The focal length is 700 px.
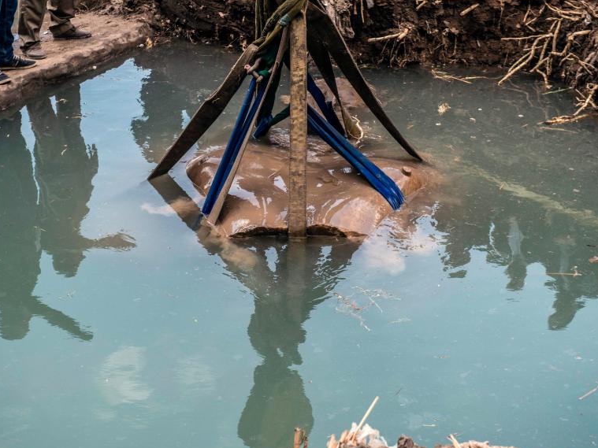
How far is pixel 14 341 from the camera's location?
315 centimetres

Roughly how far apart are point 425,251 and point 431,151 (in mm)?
1168

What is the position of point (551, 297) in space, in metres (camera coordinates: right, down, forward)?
(1.22, 0.35, 3.40)

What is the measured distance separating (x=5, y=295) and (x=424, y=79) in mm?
3749

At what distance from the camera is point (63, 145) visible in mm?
4880

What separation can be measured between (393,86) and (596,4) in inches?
66.6

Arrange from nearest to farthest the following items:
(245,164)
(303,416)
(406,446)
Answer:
(406,446) → (303,416) → (245,164)

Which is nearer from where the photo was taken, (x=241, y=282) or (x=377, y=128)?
(x=241, y=282)

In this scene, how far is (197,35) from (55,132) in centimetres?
222

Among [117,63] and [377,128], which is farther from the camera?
[117,63]

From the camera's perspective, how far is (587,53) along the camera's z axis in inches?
214

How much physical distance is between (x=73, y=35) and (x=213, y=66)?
52.5 inches

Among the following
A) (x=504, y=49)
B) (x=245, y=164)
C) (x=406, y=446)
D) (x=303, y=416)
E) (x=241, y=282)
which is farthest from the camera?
(x=504, y=49)

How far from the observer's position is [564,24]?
563 cm

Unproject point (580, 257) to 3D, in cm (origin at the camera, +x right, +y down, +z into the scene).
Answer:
(146, 17, 367)

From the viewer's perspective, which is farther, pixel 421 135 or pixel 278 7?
pixel 421 135

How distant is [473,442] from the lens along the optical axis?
212 cm

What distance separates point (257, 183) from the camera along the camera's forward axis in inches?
161

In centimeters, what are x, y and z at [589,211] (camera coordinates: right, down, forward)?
(166, -7, 402)

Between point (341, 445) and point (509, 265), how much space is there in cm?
194

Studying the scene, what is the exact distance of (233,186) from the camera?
4.08 metres

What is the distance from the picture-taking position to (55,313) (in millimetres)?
3313

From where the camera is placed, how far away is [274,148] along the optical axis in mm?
4464
